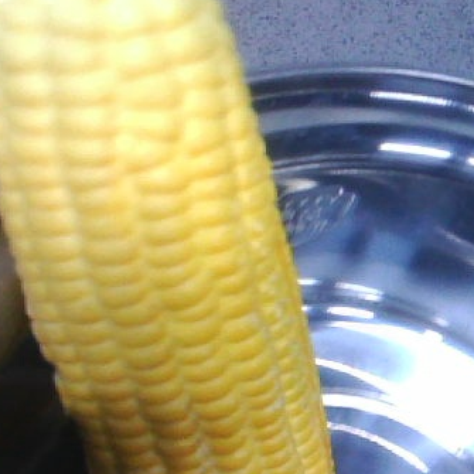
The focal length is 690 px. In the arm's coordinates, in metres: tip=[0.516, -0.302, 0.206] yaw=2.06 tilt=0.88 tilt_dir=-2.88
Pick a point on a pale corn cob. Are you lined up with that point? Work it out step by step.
Pale corn cob: at (122, 140)
Spot straight below the gripper: (281, 453)
Gap right in the picture ≈ -0.034 m
Gap up in the picture ≈ 0.028 m
Picture right, in the arm's axes = (cos(yaw), sin(yaw)) = (cos(2.06), sin(2.06)) = (-0.470, 0.883)
Picture up, in the arm's axes = (-sin(yaw), cos(yaw)) = (-0.883, -0.470)
Move = gap right × picture right + gap up × picture up = -0.034 × (-0.470, 0.883) + 0.028 × (-0.883, -0.470) = (-0.009, -0.043) m
New position = tip + move = (0.516, -0.302) + (-0.009, -0.043) = (0.507, -0.345) m
Distance to move = √((-0.009)² + (-0.043)²) = 0.044 m
Lined up (within 0.02 m)? 0.044 ≥ 0.02, so no
